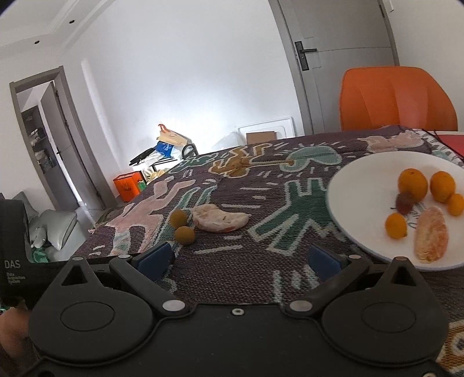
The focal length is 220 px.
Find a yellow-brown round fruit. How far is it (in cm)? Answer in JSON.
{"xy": [184, 235], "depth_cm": 26.3}
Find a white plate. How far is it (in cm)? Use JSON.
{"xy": [363, 191], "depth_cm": 22.9}
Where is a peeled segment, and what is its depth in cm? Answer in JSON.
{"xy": [208, 217], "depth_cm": 28.3}
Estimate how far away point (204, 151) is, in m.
2.02
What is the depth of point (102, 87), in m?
1.94
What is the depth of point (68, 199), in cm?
286.2
